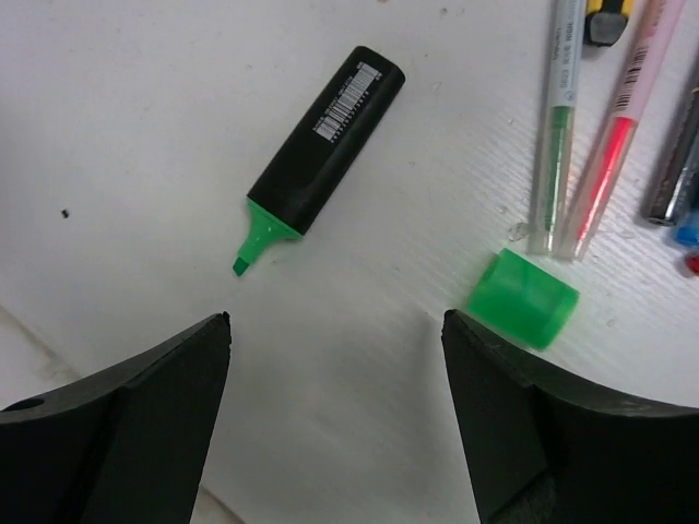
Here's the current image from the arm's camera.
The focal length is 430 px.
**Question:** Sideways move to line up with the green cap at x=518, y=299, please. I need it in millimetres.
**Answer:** 63 millimetres right, roughly.

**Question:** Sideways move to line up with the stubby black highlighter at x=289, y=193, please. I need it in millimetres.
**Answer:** 18 millimetres left, roughly.

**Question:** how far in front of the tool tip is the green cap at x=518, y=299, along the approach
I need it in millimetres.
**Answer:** Approximately 5 millimetres.

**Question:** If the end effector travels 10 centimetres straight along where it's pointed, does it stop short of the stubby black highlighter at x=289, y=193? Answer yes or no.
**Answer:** no

